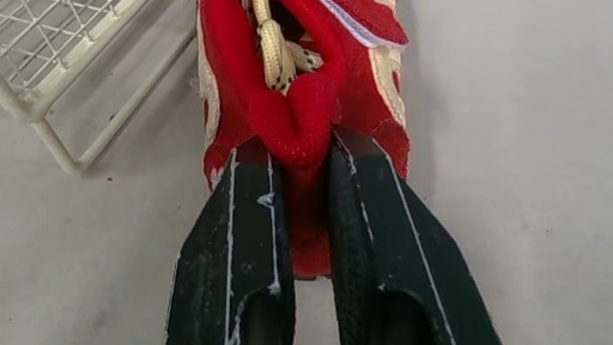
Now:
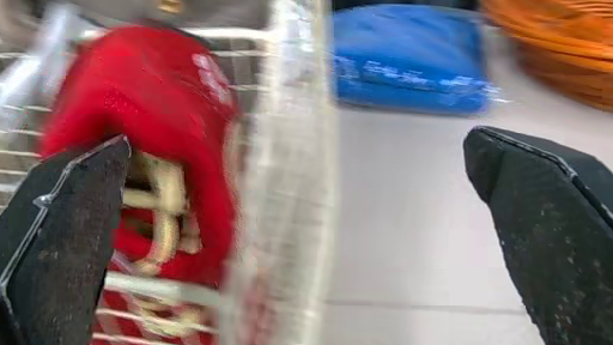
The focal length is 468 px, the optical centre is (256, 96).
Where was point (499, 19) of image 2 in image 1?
out of view
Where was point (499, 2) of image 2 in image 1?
out of view
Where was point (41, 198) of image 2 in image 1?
on the gripper
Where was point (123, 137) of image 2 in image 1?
on the gripper
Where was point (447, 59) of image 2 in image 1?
out of view
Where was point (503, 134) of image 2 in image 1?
on the gripper
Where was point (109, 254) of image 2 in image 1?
on the gripper
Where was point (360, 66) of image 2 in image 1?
out of view
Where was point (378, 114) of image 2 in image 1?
out of view
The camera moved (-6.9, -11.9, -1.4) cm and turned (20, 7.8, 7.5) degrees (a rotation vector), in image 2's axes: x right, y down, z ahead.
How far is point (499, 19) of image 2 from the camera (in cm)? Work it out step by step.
Same point in image 1: out of view, so can't triangulate
Depth: about 39.9 cm
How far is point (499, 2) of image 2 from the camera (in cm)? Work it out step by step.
Same point in image 1: out of view, so can't triangulate
Depth: about 40.9 cm
